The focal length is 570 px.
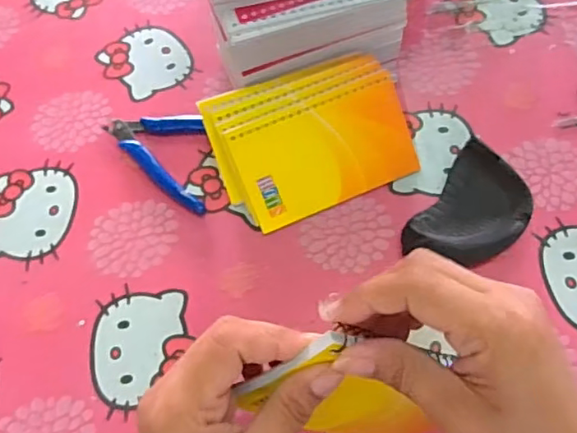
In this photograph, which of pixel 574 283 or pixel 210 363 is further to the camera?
pixel 574 283

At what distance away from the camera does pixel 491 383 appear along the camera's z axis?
20.5 cm

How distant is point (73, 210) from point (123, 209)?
41mm

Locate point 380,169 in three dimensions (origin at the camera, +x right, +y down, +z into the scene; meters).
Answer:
(0.071, -0.036, 0.430)

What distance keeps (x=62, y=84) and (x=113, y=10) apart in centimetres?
9.2

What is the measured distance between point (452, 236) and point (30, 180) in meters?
0.34

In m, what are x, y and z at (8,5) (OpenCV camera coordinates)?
(-0.272, -0.206, 0.565)

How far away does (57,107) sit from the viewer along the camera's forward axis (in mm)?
500

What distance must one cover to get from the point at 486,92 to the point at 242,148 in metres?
0.21

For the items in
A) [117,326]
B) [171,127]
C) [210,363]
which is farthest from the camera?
[171,127]

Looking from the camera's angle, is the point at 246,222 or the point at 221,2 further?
the point at 246,222

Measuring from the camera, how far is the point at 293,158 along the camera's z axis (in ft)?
1.37

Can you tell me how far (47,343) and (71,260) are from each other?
0.208 feet

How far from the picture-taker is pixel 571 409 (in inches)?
8.16

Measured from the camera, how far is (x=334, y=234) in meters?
0.42

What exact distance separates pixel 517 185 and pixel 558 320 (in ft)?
0.32

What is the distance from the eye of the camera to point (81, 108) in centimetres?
49.7

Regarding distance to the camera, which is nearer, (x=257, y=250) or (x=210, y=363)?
(x=210, y=363)

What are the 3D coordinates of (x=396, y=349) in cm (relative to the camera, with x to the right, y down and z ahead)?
(4.4, 5.4, 23.0)

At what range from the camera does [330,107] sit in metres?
0.41

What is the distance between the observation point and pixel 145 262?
43.0 cm

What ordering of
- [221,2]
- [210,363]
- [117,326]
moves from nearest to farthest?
[210,363], [221,2], [117,326]

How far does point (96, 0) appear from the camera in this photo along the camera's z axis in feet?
1.82
